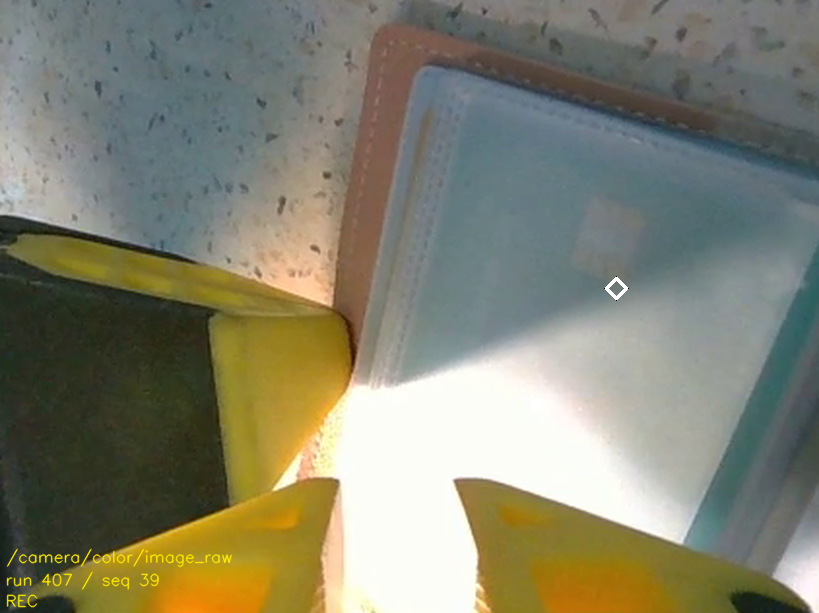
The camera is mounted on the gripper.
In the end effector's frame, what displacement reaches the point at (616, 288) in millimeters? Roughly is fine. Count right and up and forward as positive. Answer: [+30, +21, +20]
